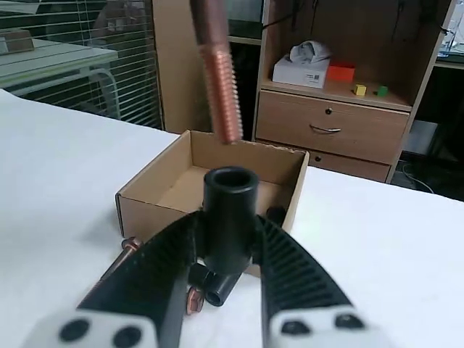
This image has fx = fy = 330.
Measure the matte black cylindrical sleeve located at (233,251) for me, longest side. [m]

0.041

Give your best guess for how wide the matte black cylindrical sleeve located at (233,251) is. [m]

0.018

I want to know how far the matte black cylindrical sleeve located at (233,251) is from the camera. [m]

0.119

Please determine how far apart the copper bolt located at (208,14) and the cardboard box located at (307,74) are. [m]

1.115

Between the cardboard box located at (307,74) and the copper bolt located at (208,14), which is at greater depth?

cardboard box

